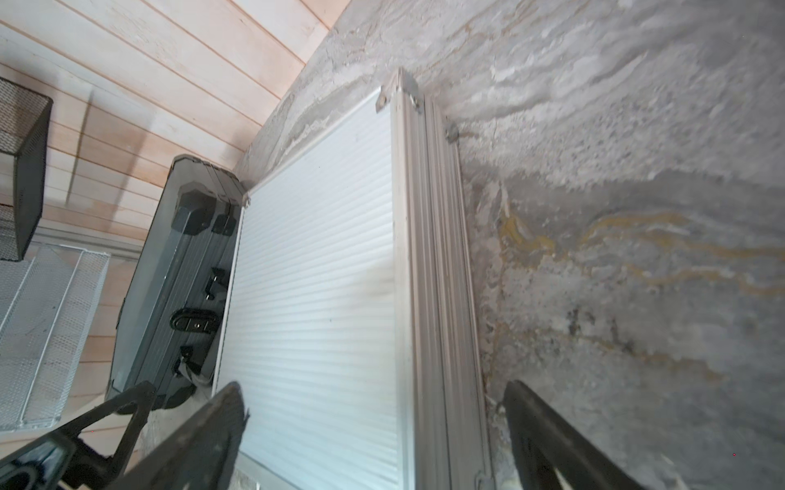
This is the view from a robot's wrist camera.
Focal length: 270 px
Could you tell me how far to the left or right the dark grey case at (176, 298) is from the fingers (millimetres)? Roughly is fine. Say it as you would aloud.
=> Left by two hundred sixty-one millimetres
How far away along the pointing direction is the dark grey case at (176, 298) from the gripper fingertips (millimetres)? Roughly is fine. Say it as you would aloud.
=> Two hundred twenty-one millimetres
